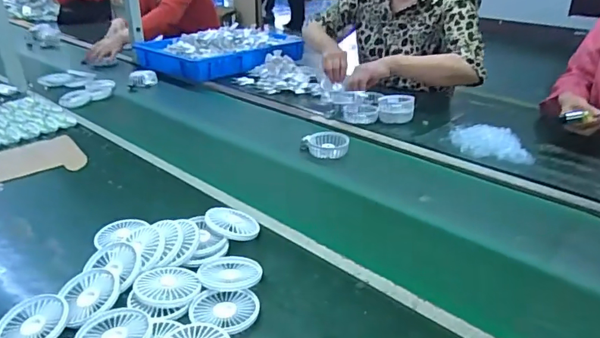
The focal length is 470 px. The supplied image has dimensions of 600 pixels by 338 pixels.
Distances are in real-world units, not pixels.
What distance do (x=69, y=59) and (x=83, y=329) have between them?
1.967m

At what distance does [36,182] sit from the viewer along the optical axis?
925 mm

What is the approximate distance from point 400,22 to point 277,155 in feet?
2.039

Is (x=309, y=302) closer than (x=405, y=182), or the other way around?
(x=309, y=302)

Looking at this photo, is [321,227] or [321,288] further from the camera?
[321,227]

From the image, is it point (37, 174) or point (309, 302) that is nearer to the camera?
point (309, 302)

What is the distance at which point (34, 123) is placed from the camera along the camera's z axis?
1.138 metres

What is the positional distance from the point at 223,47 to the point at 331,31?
0.373 m

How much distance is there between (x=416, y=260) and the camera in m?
0.767

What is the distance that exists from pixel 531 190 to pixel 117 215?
76.6 cm

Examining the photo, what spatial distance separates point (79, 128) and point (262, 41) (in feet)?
2.599

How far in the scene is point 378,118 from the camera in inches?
46.95

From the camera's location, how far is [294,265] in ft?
2.192

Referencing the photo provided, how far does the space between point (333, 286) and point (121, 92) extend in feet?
3.503

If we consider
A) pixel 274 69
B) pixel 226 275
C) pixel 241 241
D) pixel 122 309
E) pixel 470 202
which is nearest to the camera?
pixel 122 309

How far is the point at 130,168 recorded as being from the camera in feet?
3.103

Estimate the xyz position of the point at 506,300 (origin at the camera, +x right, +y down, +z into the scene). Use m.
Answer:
(0.289, 0.185, 0.648)

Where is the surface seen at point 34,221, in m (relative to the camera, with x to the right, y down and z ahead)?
(-0.469, 0.094, 0.810)

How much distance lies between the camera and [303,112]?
1.253 metres

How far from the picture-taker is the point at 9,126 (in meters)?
1.111

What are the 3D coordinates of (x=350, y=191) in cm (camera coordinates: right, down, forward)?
(9.7, 4.6, 89.7)

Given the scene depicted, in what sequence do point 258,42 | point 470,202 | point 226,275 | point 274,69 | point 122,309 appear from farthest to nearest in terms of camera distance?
point 258,42 → point 274,69 → point 470,202 → point 226,275 → point 122,309

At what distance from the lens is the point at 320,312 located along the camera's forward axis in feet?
1.925
